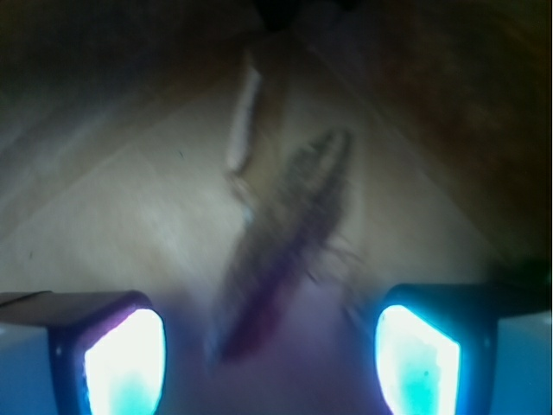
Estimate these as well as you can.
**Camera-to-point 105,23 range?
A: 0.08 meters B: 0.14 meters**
A

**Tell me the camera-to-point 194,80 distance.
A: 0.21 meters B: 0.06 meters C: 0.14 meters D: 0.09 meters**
D

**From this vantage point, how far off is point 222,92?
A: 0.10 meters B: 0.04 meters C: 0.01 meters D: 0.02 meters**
A

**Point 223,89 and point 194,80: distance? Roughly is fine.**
0.01 meters.

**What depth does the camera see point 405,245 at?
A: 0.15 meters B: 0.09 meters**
B

